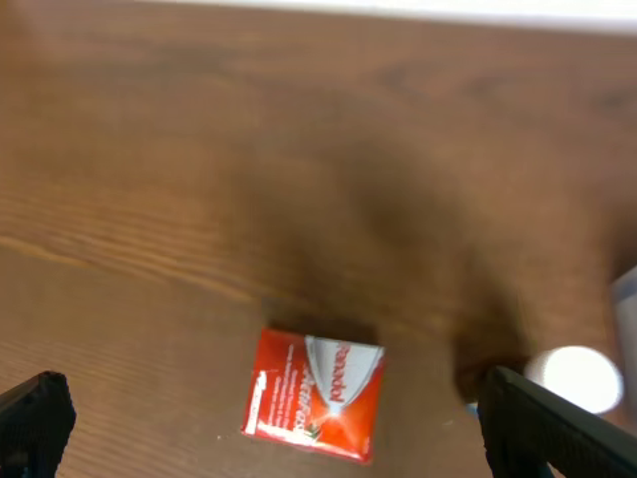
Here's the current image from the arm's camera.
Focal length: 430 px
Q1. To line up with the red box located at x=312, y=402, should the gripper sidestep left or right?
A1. right

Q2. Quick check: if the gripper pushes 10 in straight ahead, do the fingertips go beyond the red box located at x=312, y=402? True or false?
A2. true

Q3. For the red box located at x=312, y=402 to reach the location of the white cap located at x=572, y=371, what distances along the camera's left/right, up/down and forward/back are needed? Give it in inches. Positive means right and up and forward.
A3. 4.3, 1.8, -3.2

